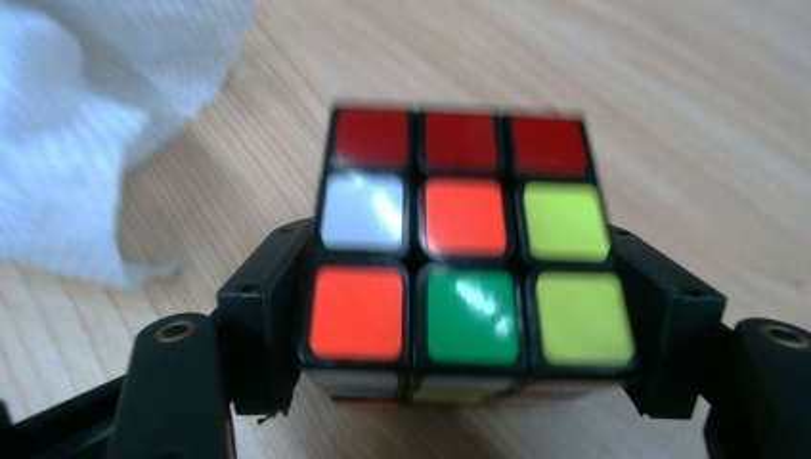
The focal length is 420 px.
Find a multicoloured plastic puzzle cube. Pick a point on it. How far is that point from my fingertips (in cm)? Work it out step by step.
Where the fingertips would meet: at (437, 253), depth ~ 11.2 cm
Multicoloured plastic puzzle cube: at (465, 312), depth ~ 6.1 cm
Forward = object depth - fingertip depth = 6.1 - 11.2 = -5.1 cm
Right of the fingertips ~ 0.0 cm
Down from the fingertips ~ 0.6 cm
Total distance = sqrt(forward**2 + right**2 + down**2) = sqrt((-5.1)**2 + 0.0**2 + 0.6**2) = 5.1 cm
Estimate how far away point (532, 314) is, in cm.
6.1
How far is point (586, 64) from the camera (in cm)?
18.0
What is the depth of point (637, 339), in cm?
6.6
